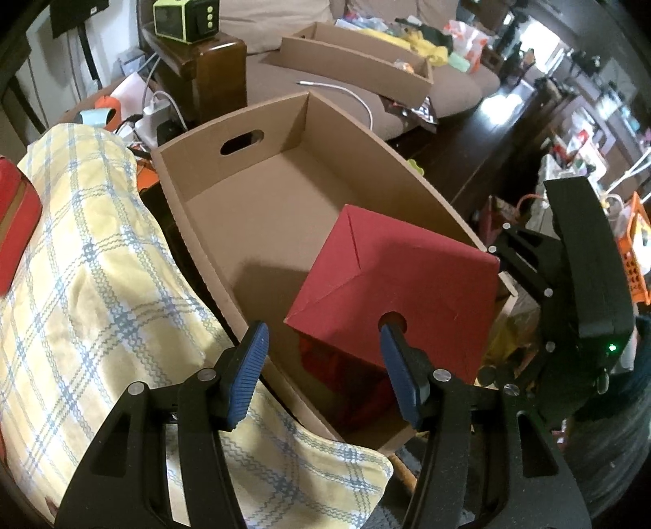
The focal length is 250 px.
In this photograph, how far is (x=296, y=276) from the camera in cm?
29.1

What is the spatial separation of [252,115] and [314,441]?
1.142 feet

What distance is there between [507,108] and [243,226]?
272.2cm

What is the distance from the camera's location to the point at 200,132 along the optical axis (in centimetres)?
24.3

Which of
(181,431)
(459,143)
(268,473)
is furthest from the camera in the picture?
(459,143)

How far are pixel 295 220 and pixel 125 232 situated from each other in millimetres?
229

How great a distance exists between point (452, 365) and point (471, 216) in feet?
3.395

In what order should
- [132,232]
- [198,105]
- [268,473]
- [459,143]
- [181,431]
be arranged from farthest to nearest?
1. [459,143]
2. [198,105]
3. [132,232]
4. [268,473]
5. [181,431]

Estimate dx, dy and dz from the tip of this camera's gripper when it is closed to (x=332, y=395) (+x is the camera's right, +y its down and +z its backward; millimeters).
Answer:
(10, 105, -106)

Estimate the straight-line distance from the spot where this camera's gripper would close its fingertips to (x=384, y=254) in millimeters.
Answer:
55

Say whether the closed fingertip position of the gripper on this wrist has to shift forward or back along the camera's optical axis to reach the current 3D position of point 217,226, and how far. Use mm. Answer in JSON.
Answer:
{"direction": "forward", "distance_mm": 170}

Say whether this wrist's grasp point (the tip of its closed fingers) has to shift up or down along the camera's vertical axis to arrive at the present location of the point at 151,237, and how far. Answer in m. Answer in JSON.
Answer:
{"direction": "up", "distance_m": 0.049}

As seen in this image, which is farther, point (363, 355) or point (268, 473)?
point (363, 355)

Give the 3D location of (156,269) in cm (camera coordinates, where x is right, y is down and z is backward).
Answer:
(-8.6, 0.4, -11.0)

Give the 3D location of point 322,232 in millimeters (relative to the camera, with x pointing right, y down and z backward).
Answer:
(-1, -37, -319)

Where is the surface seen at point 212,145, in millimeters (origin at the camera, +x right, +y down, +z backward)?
(-140, -146, -274)

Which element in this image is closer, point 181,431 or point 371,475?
point 181,431

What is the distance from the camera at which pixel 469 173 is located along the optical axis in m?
1.032

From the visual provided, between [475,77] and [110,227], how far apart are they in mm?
1420

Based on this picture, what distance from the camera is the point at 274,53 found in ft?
1.651

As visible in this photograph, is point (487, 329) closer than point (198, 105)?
Yes

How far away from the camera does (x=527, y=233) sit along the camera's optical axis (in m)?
0.128

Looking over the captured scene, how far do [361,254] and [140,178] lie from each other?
1.370 ft

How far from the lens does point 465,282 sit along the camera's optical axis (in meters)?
0.131

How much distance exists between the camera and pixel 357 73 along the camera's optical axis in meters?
0.448

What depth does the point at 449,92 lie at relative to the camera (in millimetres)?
649

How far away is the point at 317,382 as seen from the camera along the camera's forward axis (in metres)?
0.240
